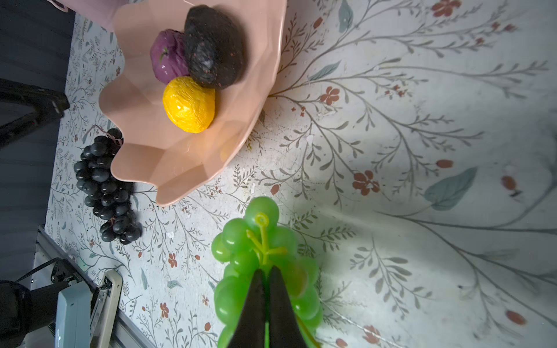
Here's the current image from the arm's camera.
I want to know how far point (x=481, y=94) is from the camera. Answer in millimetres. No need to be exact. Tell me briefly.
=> Seen from the camera, point (x=481, y=94) lies at a depth of 124 mm.
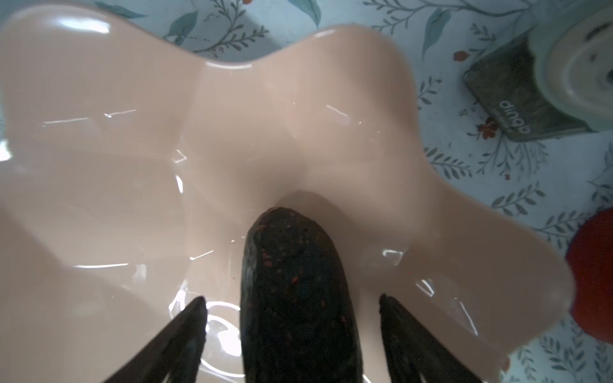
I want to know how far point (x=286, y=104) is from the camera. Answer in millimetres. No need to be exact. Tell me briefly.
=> Seen from the camera, point (x=286, y=104) lies at a depth of 72 mm.
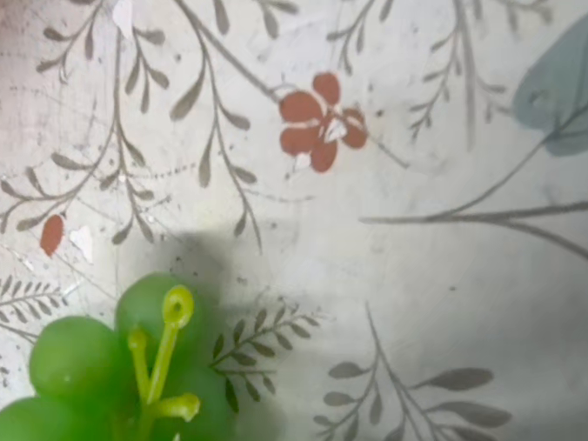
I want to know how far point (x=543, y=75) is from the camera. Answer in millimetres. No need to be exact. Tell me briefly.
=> Seen from the camera, point (x=543, y=75) lies at a depth of 106 mm.
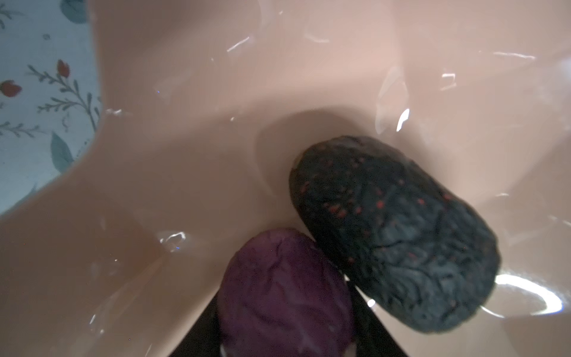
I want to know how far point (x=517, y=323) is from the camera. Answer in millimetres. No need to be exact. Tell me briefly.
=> Seen from the camera, point (x=517, y=323) lies at a depth of 106 mm.
